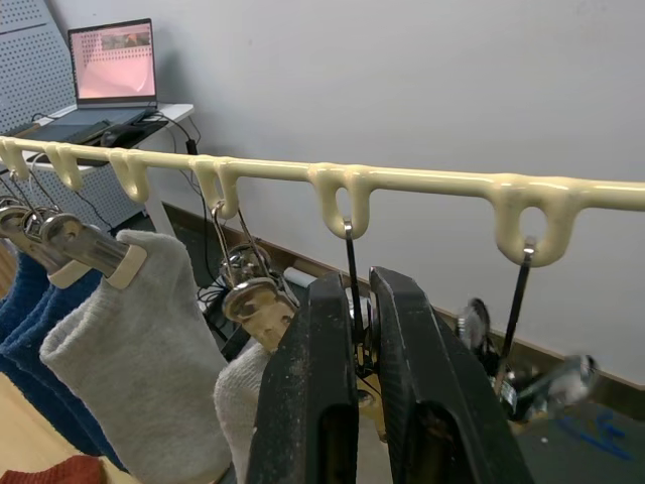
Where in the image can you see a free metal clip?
[349, 243]

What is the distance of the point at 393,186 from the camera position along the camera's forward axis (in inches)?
4.26

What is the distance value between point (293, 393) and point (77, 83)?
1435 millimetres

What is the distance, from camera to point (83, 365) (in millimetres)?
196

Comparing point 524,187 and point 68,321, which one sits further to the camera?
point 68,321

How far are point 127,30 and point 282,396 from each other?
1.275 meters

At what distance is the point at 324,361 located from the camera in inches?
2.52

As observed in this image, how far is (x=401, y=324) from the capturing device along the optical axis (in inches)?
2.86

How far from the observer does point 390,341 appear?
74mm

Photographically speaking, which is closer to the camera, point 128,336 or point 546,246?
point 546,246

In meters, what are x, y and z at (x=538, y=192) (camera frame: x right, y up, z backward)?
(0.049, 0.011, -0.089)

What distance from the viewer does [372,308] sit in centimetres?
9.1

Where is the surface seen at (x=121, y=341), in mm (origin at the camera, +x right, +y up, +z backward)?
(-105, -54, -204)

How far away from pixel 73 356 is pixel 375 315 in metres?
0.174

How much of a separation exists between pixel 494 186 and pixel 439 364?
57mm

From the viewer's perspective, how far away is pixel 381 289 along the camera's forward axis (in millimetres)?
88

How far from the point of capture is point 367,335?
0.092m
